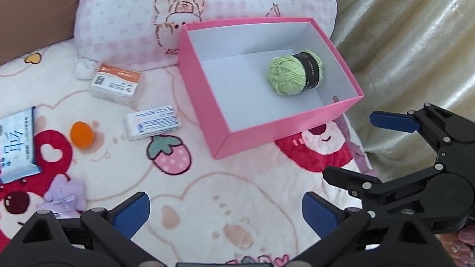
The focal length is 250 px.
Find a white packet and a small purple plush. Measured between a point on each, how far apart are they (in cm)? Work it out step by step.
White packet: at (152, 122), depth ≈ 39.0 cm
Small purple plush: at (65, 195), depth ≈ 29.5 cm
Gap across the image ≈ 15.1 cm
Depth gap = 39.0 - 29.5 = 9.5 cm
Straight-line distance = sqrt(gap across the image^2 + depth gap^2) = sqrt(15.1^2 + 9.5^2) = 17.8 cm
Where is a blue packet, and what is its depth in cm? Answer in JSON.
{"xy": [16, 143], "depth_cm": 30.4}
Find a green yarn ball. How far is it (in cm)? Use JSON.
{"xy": [288, 77], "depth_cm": 44.6}
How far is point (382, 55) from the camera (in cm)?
63.0
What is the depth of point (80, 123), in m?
0.33
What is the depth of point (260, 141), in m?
0.41
